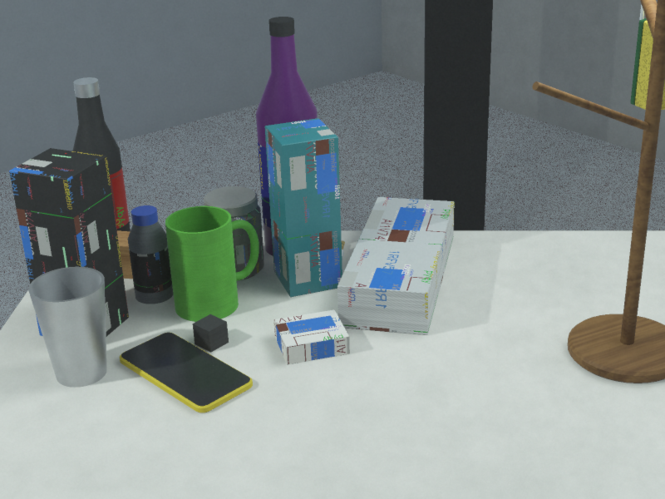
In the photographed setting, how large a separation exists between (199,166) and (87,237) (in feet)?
9.590

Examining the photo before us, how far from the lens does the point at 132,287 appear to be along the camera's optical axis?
49.75 inches

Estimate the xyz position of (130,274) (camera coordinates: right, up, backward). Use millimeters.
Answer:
(-254, -32, -1281)

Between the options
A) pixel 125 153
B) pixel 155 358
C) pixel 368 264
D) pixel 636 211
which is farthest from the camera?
pixel 125 153

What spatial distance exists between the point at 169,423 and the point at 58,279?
0.201 metres

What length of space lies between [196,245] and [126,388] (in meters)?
0.178

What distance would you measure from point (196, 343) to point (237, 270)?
149mm

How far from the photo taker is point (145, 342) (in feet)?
3.709

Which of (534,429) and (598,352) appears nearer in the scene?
(534,429)

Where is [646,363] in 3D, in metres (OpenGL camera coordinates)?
(0.323, -0.117, -1.051)

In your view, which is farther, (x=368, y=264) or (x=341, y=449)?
(x=368, y=264)

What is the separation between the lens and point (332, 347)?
3.610 ft

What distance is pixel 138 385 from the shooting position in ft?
3.507

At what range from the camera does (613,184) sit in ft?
12.168

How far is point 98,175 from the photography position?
1097mm

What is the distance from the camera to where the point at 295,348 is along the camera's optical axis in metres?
1.088

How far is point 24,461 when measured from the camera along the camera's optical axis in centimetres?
96.0
